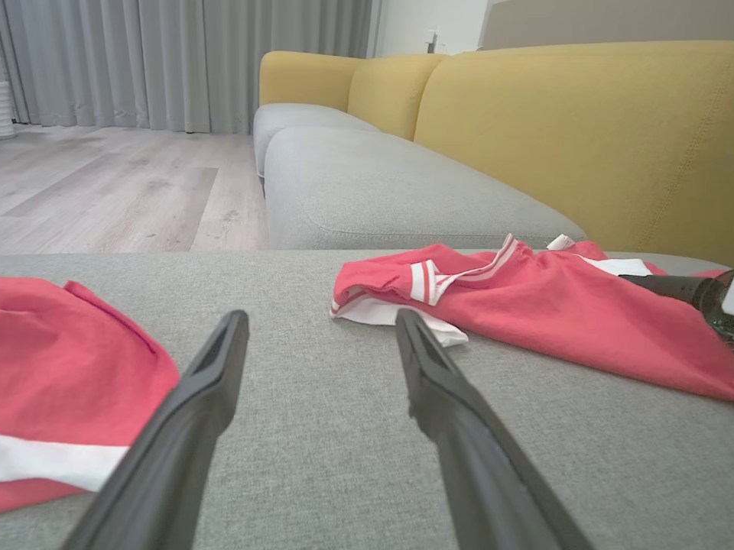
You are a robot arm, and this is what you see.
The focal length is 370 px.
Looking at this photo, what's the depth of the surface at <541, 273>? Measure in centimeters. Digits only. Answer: 34.1
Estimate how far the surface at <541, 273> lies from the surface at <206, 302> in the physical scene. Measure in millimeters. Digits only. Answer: 281
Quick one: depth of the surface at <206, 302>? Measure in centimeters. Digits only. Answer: 27.3
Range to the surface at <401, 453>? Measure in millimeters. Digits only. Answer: 184
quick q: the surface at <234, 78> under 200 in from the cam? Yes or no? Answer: Yes.
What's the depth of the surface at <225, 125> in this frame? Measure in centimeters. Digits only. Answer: 324.5
